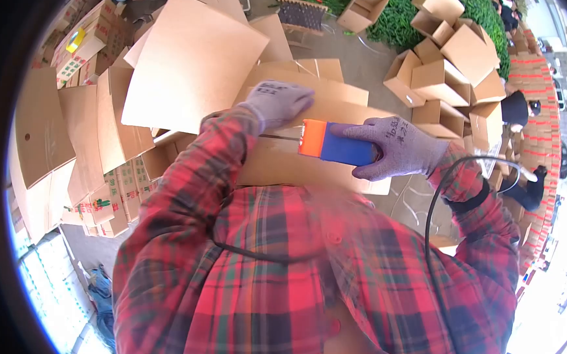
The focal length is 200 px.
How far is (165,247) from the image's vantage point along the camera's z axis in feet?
0.557

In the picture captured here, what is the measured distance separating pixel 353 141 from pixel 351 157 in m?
0.024

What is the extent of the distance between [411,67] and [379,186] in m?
1.246

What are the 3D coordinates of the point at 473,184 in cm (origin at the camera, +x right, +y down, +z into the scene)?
(27.0, 0.9, 18.9)

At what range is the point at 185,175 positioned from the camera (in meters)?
0.232

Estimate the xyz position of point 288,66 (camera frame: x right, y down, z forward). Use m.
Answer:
(0.006, -0.421, 0.683)

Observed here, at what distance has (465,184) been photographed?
0.195 metres

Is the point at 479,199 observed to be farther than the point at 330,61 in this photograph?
No

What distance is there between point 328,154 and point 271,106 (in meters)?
0.116

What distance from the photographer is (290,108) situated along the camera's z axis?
0.319 m

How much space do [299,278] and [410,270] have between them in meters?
0.120

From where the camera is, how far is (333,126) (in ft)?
0.927

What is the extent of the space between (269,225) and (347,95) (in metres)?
0.654

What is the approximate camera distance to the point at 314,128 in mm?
298

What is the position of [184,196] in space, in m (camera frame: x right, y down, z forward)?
(-0.123, 0.023, 0.226)

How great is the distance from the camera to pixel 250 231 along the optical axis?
0.190m

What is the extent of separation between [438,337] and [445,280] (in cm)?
7.5

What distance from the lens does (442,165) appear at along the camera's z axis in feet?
0.697

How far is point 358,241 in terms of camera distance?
182mm
